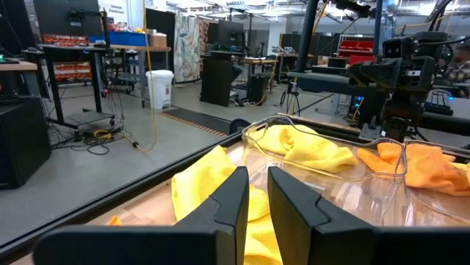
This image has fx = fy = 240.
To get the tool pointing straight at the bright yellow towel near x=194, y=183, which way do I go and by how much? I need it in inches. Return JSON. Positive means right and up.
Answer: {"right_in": -3.1, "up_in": -5.9}
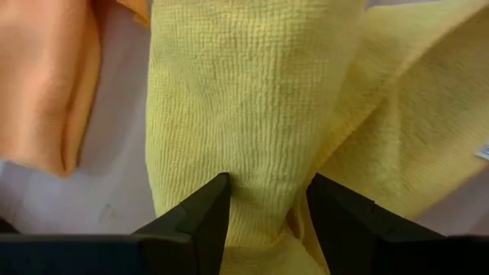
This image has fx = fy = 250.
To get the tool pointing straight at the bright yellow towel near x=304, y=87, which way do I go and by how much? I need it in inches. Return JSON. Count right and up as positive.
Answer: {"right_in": 0.4, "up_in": 1.7}
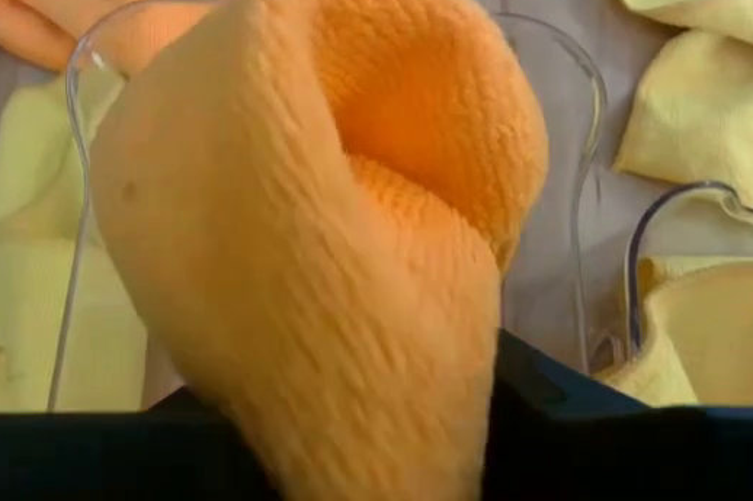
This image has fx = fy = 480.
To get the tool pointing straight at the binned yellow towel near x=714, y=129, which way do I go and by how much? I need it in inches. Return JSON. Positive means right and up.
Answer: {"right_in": 7.2, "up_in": 0.9}
